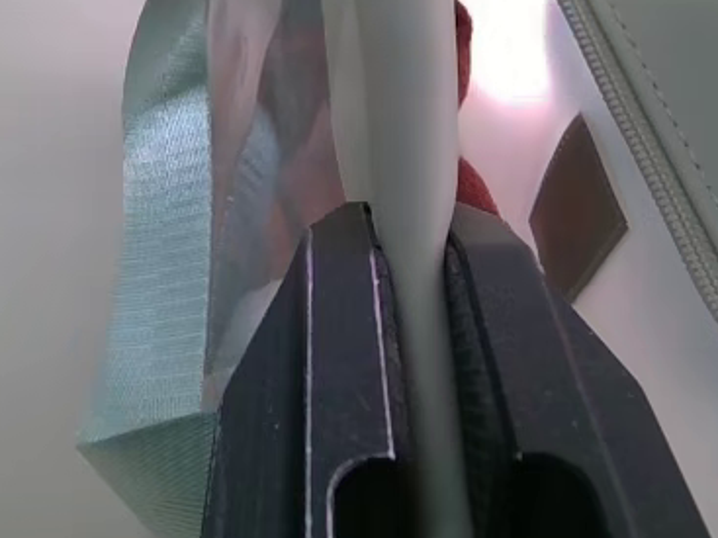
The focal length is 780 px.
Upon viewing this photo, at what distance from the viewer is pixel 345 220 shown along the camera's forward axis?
3.14 inches

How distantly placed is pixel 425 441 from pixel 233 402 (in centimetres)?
1.7

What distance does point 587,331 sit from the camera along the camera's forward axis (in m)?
0.067

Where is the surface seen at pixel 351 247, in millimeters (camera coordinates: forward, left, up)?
(75, 1, 2)

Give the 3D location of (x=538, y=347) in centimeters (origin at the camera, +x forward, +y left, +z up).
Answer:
(6.5, -1.5, -0.6)

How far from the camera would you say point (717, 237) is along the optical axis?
0.095m

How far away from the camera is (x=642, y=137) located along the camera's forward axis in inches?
3.98

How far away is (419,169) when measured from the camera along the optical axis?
0.260ft

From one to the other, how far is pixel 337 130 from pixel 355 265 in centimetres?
2.8

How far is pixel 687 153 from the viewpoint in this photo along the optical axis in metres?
0.099

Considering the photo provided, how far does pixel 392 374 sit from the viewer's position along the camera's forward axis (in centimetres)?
6.3

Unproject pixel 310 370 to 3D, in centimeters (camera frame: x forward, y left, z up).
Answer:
(6.2, 0.4, -0.8)

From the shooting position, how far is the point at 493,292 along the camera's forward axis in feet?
0.229

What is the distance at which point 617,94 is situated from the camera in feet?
0.341
